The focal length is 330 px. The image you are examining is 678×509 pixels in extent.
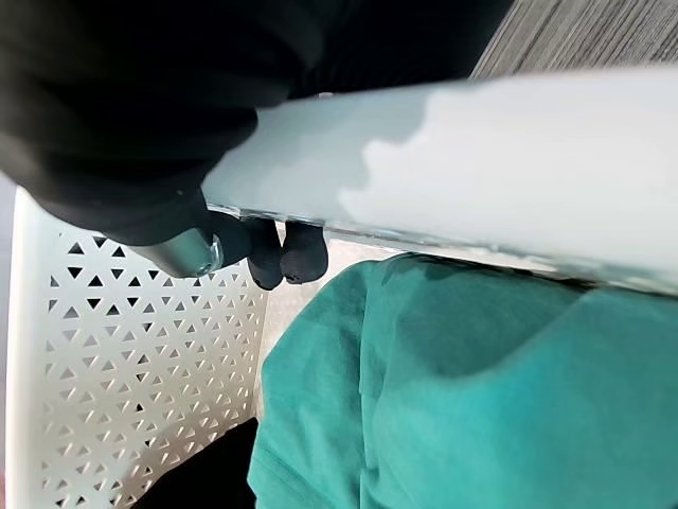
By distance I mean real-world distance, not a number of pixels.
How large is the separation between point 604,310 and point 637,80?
0.047 meters

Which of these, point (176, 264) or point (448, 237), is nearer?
point (448, 237)

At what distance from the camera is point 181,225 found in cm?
7.6

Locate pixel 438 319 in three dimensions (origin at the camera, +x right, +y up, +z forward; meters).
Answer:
(0.030, -0.013, 0.085)

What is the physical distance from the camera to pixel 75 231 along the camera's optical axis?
0.143 meters

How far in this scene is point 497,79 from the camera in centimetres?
4.3

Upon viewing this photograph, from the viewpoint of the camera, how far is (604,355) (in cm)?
6.4

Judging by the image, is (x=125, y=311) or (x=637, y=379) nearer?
(x=637, y=379)

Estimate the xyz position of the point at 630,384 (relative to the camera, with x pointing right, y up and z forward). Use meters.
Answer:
(0.058, -0.021, 0.062)

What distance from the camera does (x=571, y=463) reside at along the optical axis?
2.52 inches

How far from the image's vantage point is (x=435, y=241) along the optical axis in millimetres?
67

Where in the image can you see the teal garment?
(478, 403)

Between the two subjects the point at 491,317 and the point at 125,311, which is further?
the point at 125,311

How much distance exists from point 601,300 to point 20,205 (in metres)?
0.187

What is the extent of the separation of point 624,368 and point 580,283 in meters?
0.018

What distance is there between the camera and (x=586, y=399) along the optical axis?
6.4 cm

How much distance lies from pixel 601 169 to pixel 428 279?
51 mm

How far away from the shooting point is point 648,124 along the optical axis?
0.036m
